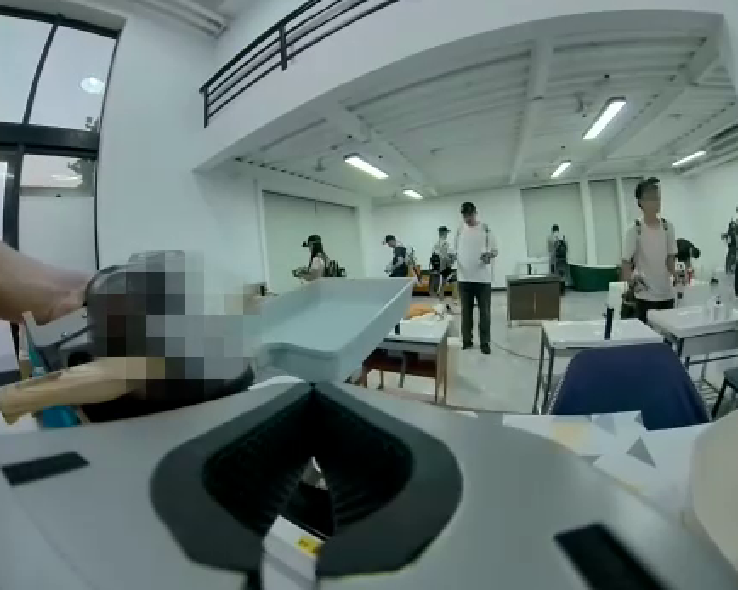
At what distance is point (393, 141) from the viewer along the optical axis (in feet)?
10.665

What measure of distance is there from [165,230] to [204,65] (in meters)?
2.623

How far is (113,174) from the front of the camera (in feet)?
5.623

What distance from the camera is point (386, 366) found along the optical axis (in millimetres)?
1931

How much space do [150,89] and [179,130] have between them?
0.682 meters

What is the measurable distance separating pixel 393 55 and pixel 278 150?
2.221 m

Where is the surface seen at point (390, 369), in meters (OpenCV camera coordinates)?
(0.164, 0.553, 1.920)

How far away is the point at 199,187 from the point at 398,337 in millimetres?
3032

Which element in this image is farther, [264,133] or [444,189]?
[444,189]

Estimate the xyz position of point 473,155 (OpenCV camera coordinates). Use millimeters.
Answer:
(1855, -2274, 3930)

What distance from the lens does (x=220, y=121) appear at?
86.40 inches

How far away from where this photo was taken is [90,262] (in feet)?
5.772

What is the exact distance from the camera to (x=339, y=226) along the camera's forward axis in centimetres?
528.7

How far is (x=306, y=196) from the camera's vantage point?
4380 millimetres

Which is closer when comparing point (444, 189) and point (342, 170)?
point (342, 170)

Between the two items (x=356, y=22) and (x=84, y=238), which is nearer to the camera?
(x=356, y=22)

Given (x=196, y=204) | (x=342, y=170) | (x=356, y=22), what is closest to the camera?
(x=356, y=22)

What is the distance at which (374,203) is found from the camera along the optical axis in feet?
19.444

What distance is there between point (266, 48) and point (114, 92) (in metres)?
1.919

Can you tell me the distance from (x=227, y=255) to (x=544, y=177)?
6.055 metres

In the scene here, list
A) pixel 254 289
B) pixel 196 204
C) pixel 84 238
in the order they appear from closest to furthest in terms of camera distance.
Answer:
pixel 84 238, pixel 196 204, pixel 254 289

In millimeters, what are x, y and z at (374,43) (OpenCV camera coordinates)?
(137, -1785, 1352)

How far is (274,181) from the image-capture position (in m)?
3.737
